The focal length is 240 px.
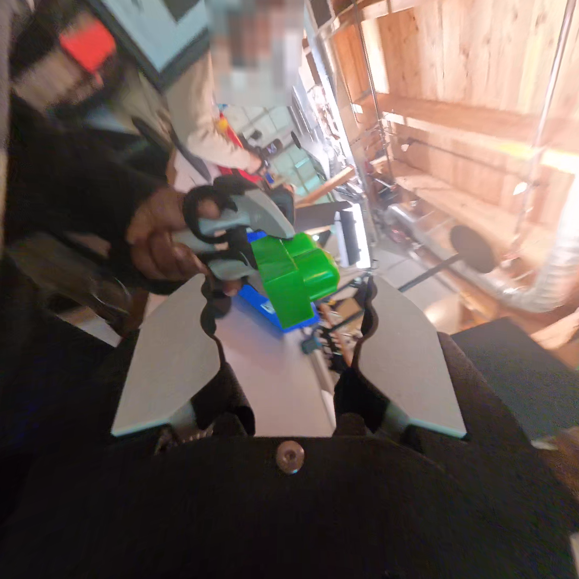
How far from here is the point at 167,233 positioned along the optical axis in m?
0.205

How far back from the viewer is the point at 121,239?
231mm

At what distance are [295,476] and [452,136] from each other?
157.25 inches

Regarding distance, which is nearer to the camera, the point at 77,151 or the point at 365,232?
the point at 77,151

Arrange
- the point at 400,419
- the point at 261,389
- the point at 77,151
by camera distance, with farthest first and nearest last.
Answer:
the point at 261,389 > the point at 77,151 > the point at 400,419

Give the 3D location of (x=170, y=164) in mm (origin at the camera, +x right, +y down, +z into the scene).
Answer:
(-320, -337, 656)

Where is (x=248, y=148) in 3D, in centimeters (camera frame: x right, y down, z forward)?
(-17.1, -58.2, 100.2)

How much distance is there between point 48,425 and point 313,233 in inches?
48.34

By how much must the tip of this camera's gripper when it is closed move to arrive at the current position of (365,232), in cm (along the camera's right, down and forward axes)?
(31.7, -22.9, 87.5)

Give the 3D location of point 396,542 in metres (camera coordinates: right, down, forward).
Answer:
(0.017, 0.041, 0.040)

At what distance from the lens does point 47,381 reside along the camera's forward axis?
0.668ft

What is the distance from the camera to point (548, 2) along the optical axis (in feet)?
6.176

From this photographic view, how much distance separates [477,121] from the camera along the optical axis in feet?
8.974

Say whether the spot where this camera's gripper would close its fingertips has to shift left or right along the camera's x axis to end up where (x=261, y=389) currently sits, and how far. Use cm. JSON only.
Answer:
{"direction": "left", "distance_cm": 4.5}

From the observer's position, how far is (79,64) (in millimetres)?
2170

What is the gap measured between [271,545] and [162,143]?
3.392ft

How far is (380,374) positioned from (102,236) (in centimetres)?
28.5

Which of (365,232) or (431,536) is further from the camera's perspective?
(365,232)

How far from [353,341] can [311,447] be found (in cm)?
266.6

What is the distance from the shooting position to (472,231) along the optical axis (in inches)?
65.98

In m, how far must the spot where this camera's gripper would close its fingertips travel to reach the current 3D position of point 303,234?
0.030

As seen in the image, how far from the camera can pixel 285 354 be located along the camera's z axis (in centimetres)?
58.6

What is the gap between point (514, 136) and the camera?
7.758 feet

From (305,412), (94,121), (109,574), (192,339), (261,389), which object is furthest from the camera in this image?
(94,121)

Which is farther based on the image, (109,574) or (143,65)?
(143,65)

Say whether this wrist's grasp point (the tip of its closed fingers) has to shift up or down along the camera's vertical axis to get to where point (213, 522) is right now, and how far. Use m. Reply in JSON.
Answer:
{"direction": "down", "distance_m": 0.048}

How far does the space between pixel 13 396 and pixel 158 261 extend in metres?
0.136
